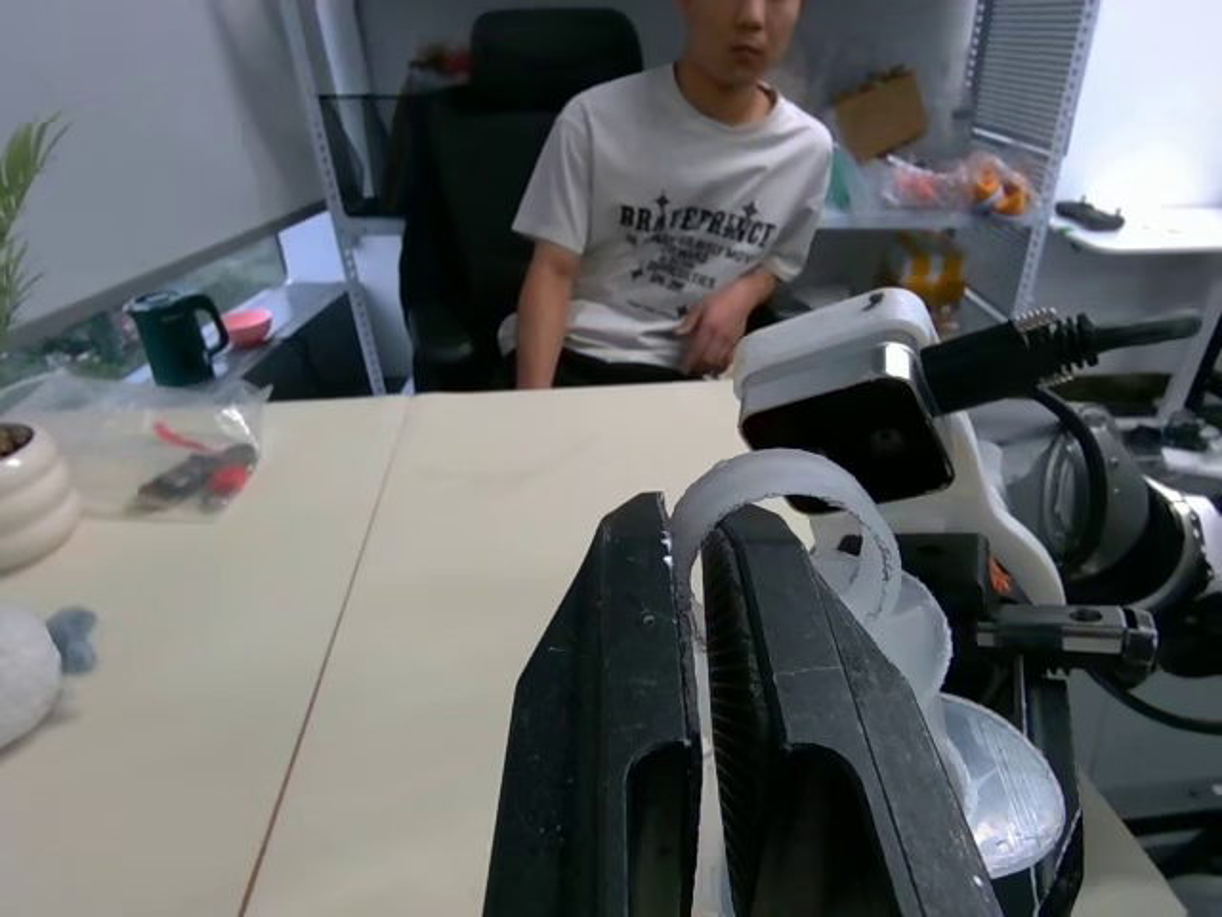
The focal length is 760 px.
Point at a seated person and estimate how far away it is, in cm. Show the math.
Pixel: (673, 213)
Edges: (524, 194), (823, 194)
Apparent span = 823 − 524 = 299 px
Physical span ≈ 45.7 cm
Depth = focal length × physical span ÷ apparent span = 760 × 45.7 ÷ 299 = 116.2 cm
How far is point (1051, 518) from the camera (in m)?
0.251
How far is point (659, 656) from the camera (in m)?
0.066
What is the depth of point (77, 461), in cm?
53.9
